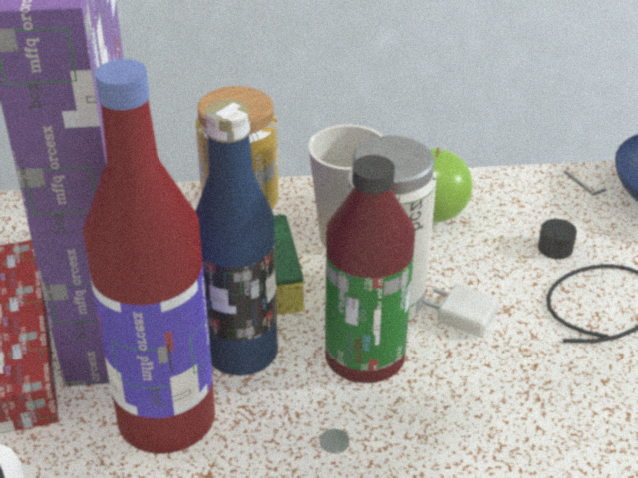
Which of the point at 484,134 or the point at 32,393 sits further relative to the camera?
the point at 484,134

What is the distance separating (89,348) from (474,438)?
302 millimetres

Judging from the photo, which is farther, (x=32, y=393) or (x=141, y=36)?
(x=141, y=36)

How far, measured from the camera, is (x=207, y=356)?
0.73 metres

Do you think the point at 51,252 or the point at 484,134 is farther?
the point at 484,134

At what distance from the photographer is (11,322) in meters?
0.81

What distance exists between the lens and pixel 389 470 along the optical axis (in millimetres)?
741

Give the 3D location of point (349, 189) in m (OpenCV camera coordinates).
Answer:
(0.024, -0.039, 0.804)

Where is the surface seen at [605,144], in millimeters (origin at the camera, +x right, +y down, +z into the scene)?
(402, -132, 1418)

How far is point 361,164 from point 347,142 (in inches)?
8.24

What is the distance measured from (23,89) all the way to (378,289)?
28.7cm

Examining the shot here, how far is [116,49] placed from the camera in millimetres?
788

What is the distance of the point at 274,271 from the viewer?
2.548ft

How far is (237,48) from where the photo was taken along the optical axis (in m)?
1.27

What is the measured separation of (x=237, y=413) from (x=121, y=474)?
0.10m

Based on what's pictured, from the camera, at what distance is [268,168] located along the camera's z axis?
37.22 inches

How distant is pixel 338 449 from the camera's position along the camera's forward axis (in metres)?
0.75

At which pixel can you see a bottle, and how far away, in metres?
(368, 277), 0.738 metres
